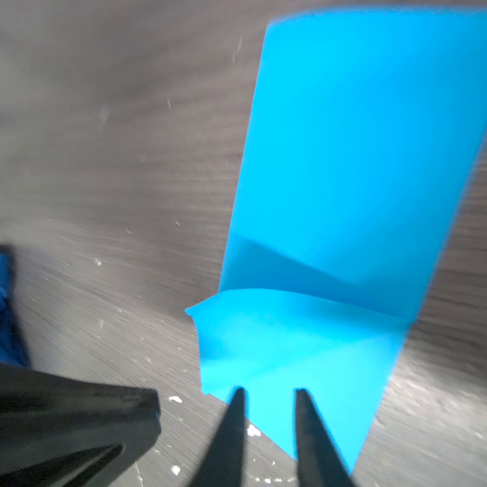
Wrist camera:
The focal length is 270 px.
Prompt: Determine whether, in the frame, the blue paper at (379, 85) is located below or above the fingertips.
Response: The blue paper at (379, 85) appears above the fingertips in the frame.

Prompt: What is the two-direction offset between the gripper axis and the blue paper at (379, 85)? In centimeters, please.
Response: In the gripper's frame, pointing the fingers straight at the blue paper at (379, 85) calls for a shift of 4.2 centimeters right and 9.2 centimeters up.

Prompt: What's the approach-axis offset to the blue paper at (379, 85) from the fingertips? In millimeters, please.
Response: The gripper's remaining advance to be level with the blue paper at (379, 85) is 58 millimeters.

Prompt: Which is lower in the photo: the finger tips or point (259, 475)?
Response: In the photo, point (259, 475) appears lower than the finger tips.

